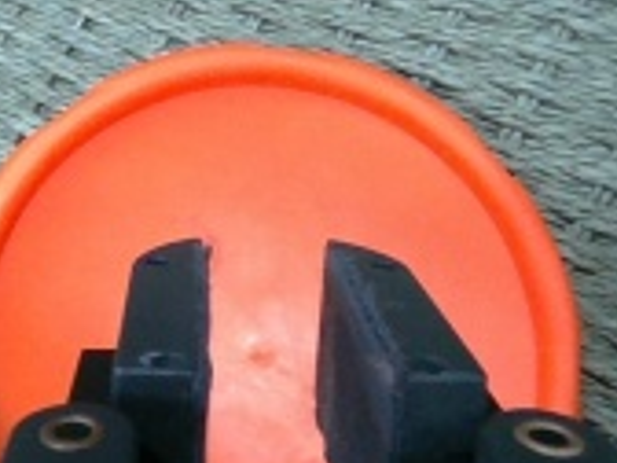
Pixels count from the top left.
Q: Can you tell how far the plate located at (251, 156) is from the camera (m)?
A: 0.200
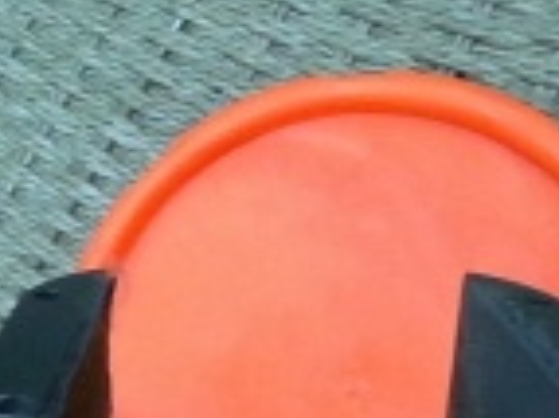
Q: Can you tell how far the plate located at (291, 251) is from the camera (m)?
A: 0.206
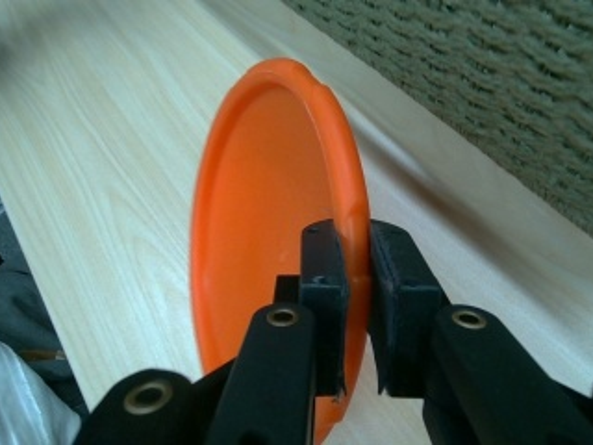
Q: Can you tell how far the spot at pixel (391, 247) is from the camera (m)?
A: 0.086
